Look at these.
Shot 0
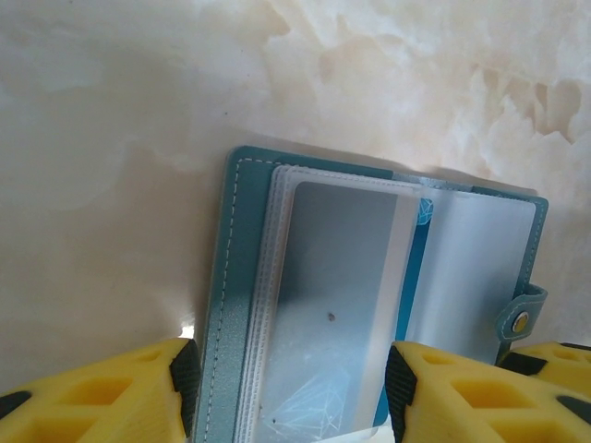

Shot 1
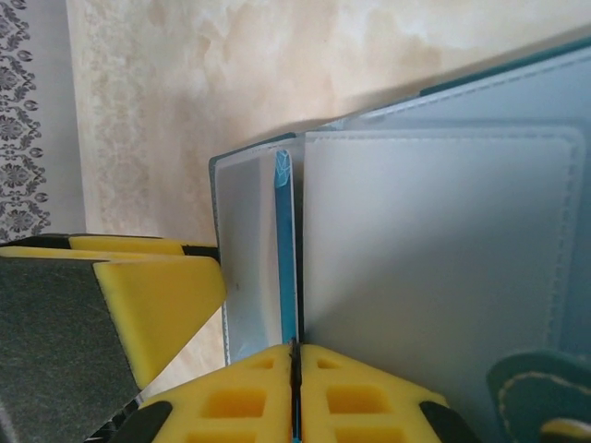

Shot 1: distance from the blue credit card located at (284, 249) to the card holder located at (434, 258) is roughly 4.7 cm
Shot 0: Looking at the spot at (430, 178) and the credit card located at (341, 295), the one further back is the spot at (430, 178).
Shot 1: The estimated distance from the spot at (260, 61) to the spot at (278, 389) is 10.1 cm.
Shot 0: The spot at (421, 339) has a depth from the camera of 13.8 cm.
